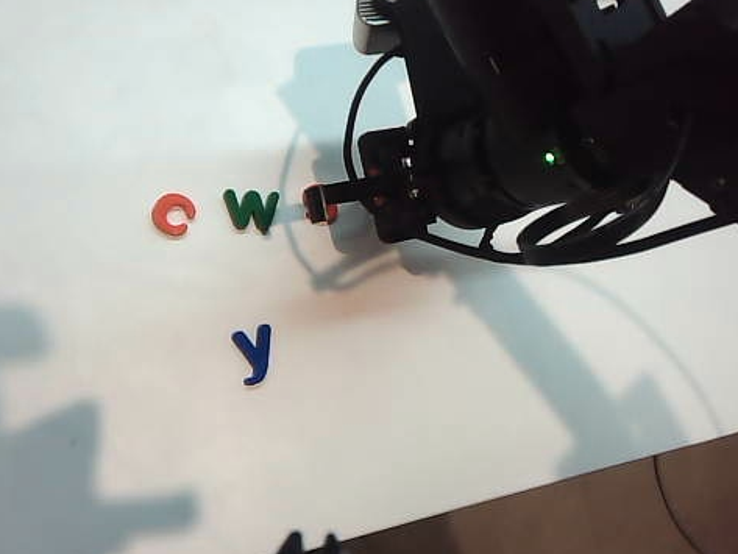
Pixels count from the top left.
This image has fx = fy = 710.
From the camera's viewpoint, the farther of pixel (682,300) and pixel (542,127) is pixel (682,300).
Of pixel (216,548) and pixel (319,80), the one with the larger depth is pixel (319,80).
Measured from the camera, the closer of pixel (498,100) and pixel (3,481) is pixel (498,100).
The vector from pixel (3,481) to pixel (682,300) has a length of 0.462 m.
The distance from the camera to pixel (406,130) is 0.376 m.
